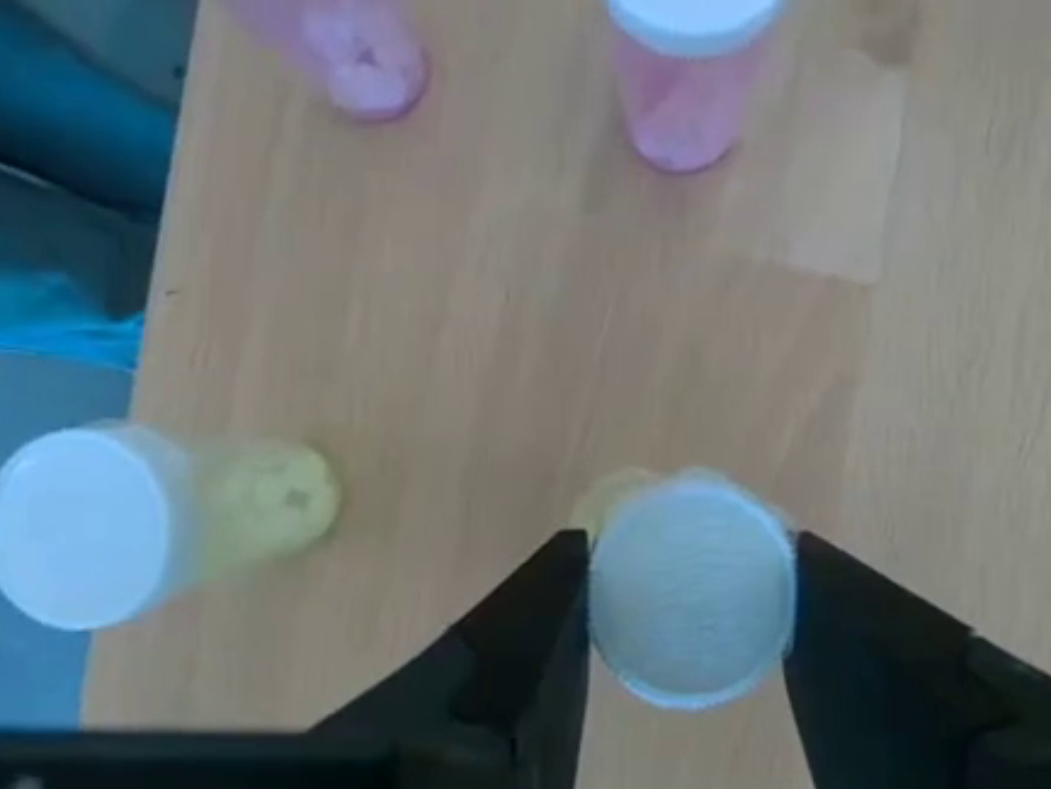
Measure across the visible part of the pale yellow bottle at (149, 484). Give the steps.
True size ~ 2.3 cm
Edge pixels: (129, 423), (184, 589)
Apparent size = sqrt((184 - 129)**2 + (589 - 423)**2) = 175 px
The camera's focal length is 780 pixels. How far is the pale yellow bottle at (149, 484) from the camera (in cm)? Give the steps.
Distance = focal length * true size / apparent size = 780 * 2.3 / 175 = 10.3 cm
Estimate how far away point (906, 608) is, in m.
0.078
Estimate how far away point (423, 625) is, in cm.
16.0
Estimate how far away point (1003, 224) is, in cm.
15.2
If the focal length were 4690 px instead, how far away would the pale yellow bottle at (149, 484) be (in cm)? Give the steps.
Distance = focal length * true size / apparent size = 4690 * 2.3 / 175 = 61.6 cm
